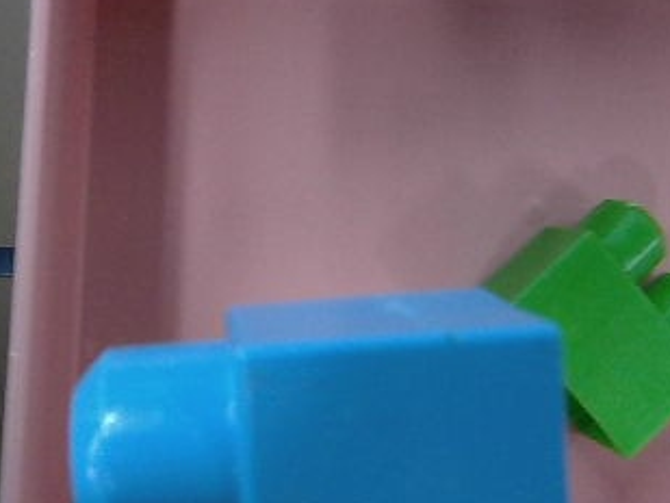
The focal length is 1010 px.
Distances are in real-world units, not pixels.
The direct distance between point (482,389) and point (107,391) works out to 4.4 centimeters.
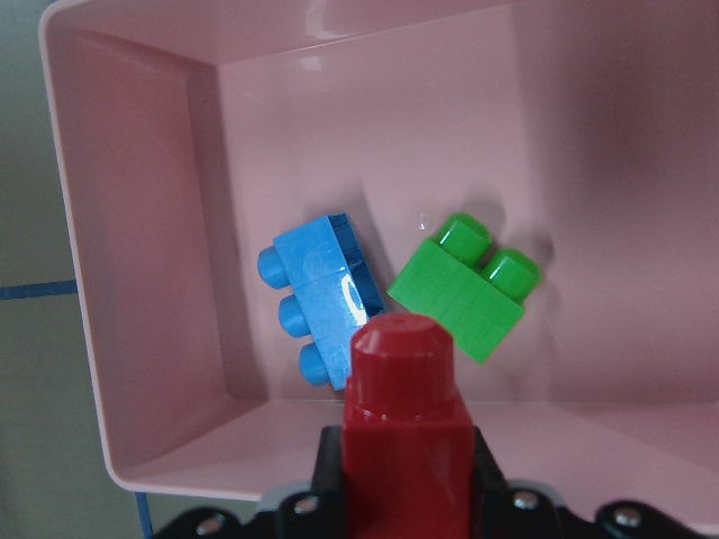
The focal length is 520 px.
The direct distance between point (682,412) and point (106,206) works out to 32.2 centimeters.
